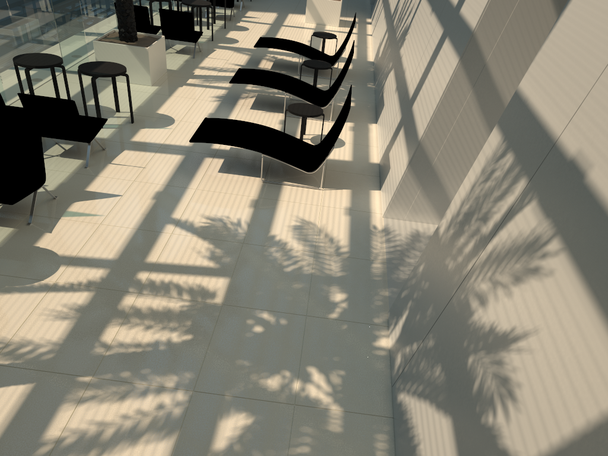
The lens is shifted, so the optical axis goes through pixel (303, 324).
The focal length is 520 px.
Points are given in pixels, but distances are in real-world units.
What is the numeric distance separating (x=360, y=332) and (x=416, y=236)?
2085 millimetres

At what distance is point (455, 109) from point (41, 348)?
487cm

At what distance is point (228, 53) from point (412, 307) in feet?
32.6

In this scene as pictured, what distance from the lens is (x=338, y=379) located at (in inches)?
174

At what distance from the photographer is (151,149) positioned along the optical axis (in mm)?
7522

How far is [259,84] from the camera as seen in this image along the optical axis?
8.87 m

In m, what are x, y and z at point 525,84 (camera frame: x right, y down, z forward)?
(1.55, -1.68, 3.62)

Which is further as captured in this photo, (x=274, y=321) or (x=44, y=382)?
(x=274, y=321)

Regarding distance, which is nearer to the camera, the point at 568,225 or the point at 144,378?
the point at 568,225

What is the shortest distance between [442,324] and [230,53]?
34.6ft

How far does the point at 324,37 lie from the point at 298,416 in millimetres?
10619

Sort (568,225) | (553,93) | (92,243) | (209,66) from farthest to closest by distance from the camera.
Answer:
(209,66), (92,243), (553,93), (568,225)

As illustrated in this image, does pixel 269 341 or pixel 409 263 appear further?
pixel 409 263

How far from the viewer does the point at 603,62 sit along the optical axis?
275 centimetres

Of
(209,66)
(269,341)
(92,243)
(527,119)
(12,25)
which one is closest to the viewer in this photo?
(527,119)

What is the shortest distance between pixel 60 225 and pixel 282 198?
2702 millimetres

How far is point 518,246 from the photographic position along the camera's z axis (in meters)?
3.04

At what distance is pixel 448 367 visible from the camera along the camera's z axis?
11.3 feet

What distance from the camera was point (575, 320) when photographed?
2.34 metres

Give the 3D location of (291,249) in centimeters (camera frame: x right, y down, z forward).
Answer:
(-15, -85, 589)

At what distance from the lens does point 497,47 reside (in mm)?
5317

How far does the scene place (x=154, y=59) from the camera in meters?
9.58

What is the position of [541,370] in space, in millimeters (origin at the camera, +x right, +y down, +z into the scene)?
(1134, 219, 2468)
